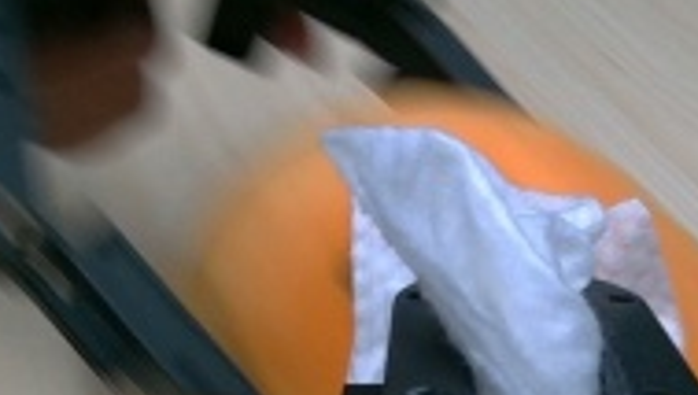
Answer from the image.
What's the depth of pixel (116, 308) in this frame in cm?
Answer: about 11.8cm
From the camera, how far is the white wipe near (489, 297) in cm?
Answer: about 8.5cm
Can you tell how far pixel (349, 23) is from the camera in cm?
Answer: about 17.4cm
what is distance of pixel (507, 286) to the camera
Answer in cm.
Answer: about 8.5cm
